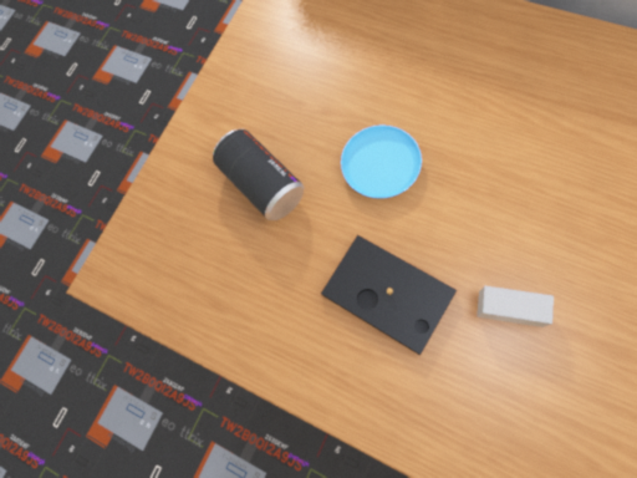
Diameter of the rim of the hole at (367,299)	0.03 metres
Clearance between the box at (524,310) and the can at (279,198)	0.26 metres
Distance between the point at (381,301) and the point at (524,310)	0.16 metres
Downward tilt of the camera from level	71 degrees
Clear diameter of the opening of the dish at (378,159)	0.11 metres
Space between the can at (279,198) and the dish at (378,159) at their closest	0.06 metres
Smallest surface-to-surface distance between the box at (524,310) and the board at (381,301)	0.03 metres
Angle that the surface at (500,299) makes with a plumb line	90 degrees
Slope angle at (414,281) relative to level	0 degrees
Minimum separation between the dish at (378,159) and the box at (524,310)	0.16 metres
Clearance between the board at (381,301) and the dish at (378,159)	0.05 metres
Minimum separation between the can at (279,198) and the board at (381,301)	0.09 metres
